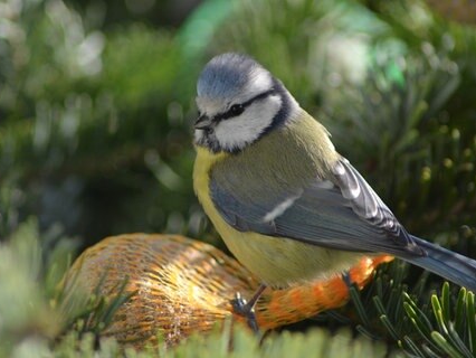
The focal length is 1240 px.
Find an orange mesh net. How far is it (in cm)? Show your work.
Location: (194, 288)
Edges: (69, 274), (362, 285)
Size in the image = sqrt((362 - 69)**2 + (285 - 274)**2) = 293 px
Actual size ~ 7.6 cm
Depth = focal length * actual size / size in the image = 1240 * 7.6 / 293 = 32.2 cm
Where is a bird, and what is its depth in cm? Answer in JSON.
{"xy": [295, 189], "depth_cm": 39.7}
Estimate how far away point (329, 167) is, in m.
0.392
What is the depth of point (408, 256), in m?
0.349
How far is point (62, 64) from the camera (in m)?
0.427
